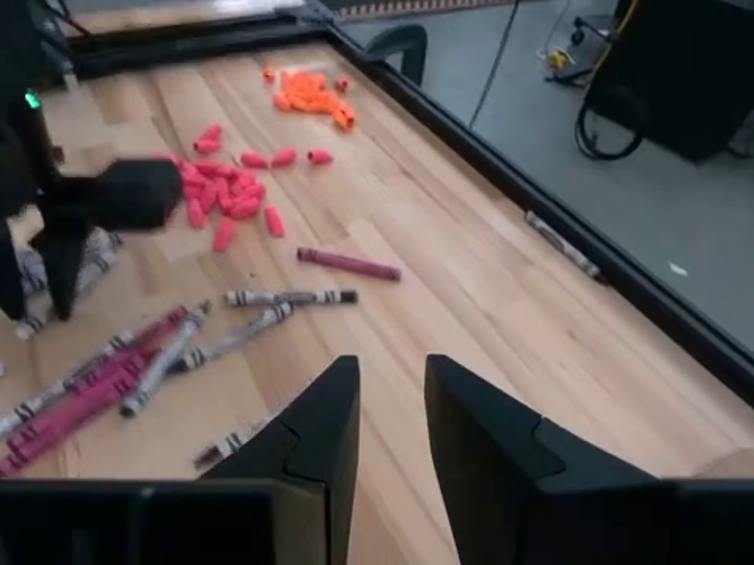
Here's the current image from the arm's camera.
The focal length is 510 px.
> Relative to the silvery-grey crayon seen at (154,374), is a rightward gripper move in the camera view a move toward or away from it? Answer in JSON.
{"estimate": "away from"}
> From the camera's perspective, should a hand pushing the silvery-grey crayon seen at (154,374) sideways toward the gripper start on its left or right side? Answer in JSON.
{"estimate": "left"}
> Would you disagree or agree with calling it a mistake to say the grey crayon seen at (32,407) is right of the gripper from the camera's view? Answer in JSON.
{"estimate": "agree"}
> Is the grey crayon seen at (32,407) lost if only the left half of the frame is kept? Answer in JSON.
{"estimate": "no"}
